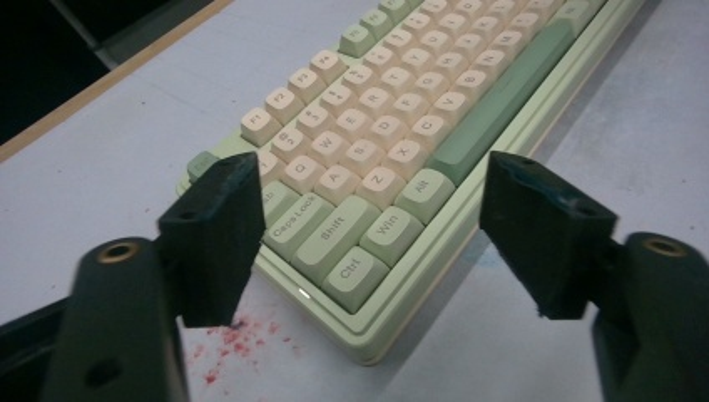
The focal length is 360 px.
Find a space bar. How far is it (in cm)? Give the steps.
Location: (453, 159)
Endpoints: (491, 88), (517, 110)
Size in the image = sqrt((517 - 491)**2 + (110 - 88)**2) = 34 px
Real size ~ 1.6 cm
Distance = focal length * real size / size in the image = 360 * 1.6 / 34 = 16.9 cm
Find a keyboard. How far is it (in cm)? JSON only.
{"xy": [443, 82], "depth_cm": 19.1}
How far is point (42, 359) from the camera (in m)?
0.062
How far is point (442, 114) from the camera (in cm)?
17.8
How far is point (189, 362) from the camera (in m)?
0.165
